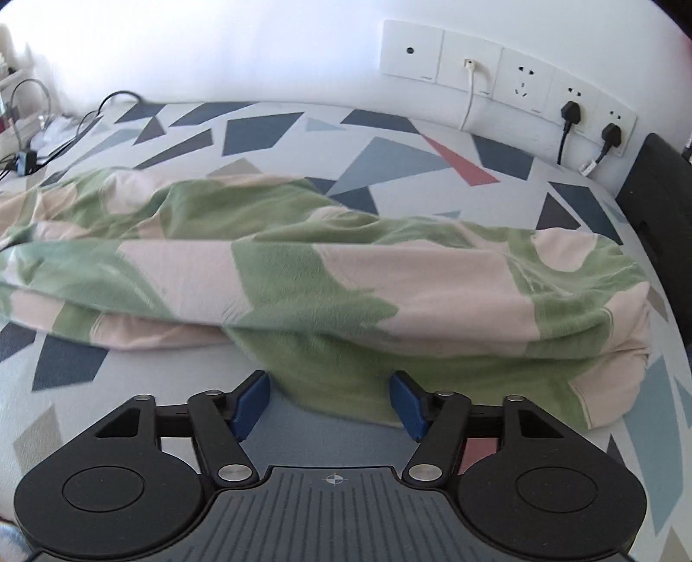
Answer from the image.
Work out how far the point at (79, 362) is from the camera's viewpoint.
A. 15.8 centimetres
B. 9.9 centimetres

A. 15.8 centimetres

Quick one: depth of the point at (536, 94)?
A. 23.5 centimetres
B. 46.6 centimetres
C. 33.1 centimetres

C. 33.1 centimetres

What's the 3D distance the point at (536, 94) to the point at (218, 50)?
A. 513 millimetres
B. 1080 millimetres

A. 513 millimetres

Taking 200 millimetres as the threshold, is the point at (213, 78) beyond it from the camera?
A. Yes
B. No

A. Yes

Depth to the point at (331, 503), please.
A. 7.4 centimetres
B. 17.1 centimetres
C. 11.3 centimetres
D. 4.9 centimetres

D. 4.9 centimetres

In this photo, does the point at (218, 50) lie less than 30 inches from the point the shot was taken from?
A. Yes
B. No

A. Yes

